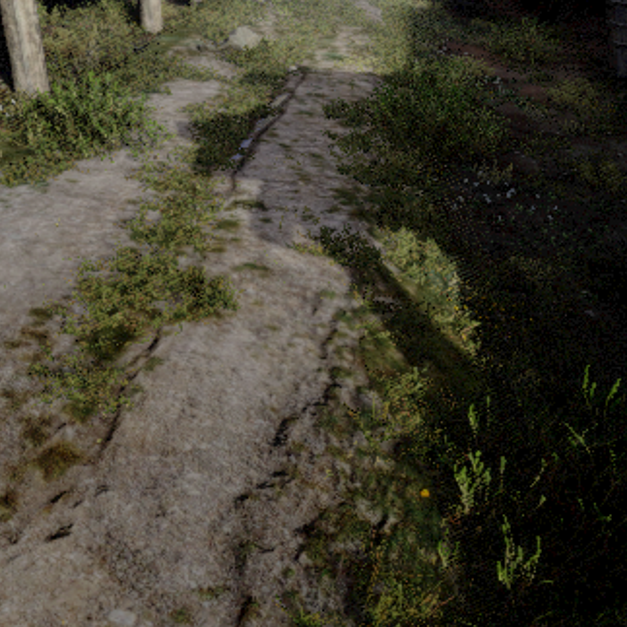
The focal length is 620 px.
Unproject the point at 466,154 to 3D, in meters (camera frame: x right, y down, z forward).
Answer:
(2.05, -2.14, 7.99)

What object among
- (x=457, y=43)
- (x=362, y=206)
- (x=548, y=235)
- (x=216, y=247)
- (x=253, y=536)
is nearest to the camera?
(x=253, y=536)

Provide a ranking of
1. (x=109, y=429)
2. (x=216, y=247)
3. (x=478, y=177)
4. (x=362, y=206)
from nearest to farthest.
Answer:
(x=109, y=429) < (x=216, y=247) < (x=362, y=206) < (x=478, y=177)

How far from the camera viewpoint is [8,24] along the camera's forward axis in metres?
7.38

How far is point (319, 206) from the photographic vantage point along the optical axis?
6162mm

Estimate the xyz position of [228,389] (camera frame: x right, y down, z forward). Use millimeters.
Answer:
(-532, 448, 4046)

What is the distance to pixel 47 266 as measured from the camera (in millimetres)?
4798

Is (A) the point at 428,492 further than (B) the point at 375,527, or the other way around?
(A) the point at 428,492

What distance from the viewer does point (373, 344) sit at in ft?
15.1

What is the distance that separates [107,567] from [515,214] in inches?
220

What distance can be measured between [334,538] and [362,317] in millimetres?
1849

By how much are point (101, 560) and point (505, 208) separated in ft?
18.5

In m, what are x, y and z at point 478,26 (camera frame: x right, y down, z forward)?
(4.19, -7.27, 14.70)

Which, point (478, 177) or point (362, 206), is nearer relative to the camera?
point (362, 206)

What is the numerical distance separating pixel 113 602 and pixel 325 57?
32.3 feet

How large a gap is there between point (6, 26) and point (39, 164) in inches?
108

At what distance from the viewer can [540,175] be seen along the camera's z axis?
7.78 meters

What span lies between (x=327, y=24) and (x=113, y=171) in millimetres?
8288

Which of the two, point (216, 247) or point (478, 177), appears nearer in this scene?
point (216, 247)

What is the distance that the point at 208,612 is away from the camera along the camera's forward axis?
3010 mm

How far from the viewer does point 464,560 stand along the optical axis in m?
3.58

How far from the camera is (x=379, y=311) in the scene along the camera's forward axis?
16.2 feet

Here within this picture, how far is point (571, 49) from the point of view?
45.7ft
